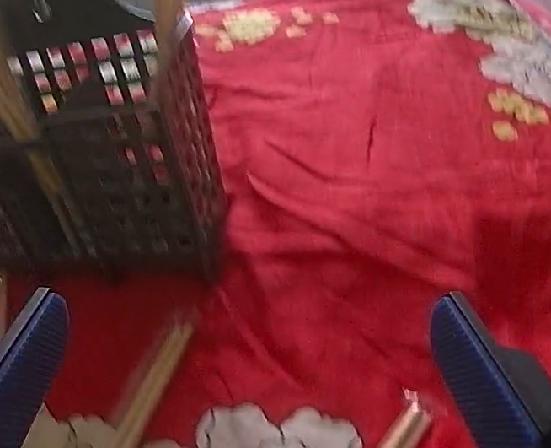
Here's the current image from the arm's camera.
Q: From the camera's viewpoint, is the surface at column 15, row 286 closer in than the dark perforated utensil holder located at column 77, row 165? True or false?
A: False.
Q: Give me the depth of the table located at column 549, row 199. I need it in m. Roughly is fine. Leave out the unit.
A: 0.25
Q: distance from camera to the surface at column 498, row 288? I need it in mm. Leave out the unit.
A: 232
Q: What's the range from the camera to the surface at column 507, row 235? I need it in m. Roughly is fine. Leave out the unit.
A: 0.25
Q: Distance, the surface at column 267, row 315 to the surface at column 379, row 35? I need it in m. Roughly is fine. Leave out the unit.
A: 0.33
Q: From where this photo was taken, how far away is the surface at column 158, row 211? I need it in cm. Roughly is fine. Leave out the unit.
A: 25
